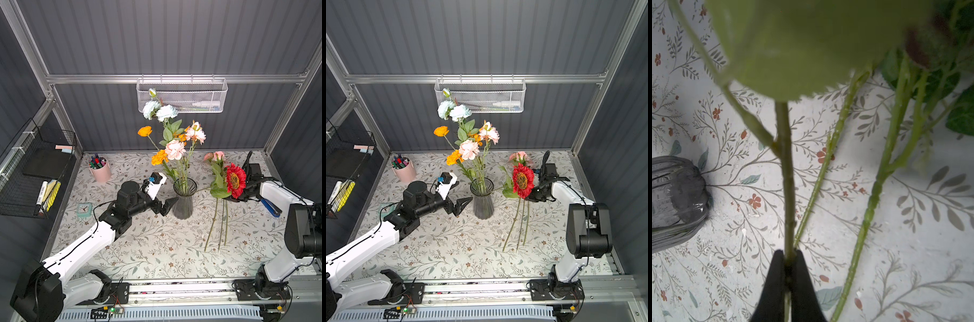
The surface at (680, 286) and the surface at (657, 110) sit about 25.3 centimetres from each other.
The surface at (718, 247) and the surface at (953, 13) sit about 28.0 centimetres from each other.
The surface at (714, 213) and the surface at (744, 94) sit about 14.1 centimetres from each other.
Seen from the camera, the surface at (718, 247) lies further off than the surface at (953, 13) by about 11.9 centimetres.
